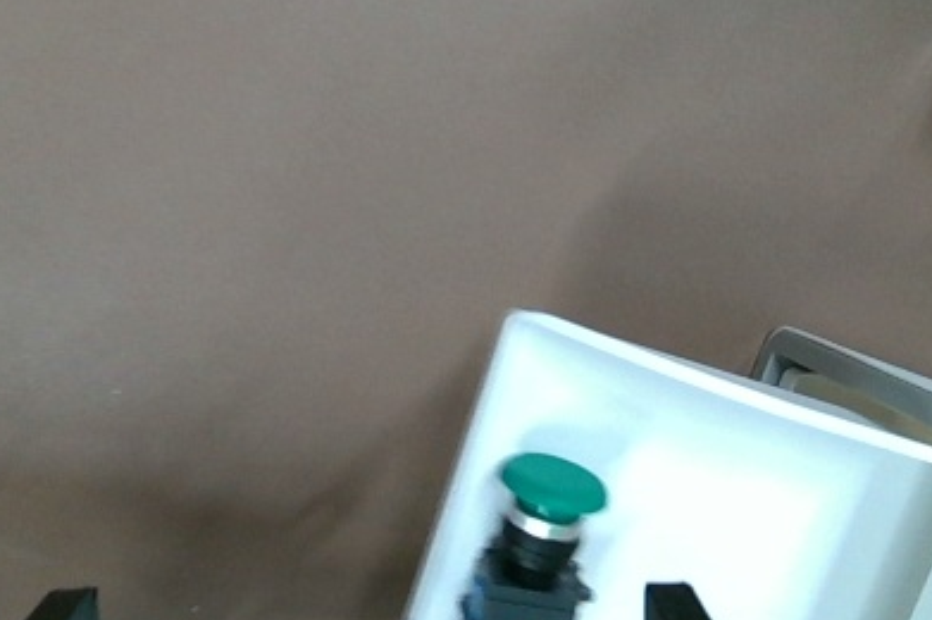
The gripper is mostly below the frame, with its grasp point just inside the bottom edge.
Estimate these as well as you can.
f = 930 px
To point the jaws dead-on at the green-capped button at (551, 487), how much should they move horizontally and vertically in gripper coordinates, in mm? It's 52 mm to the right and 31 mm down in the gripper's frame.
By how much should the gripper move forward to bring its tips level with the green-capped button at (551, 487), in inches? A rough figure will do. Around 6 in forward.
